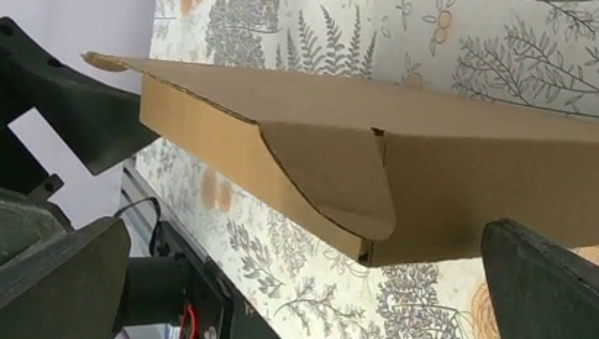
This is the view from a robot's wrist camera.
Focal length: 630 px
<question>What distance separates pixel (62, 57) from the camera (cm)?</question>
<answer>Roughly 77.6 cm from the viewpoint.</answer>
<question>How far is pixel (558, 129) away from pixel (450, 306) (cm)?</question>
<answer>Best guess: 13.7 cm.</answer>
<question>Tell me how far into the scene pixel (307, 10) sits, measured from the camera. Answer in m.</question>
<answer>About 0.435 m.</answer>
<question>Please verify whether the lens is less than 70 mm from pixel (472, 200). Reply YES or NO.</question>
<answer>NO.</answer>
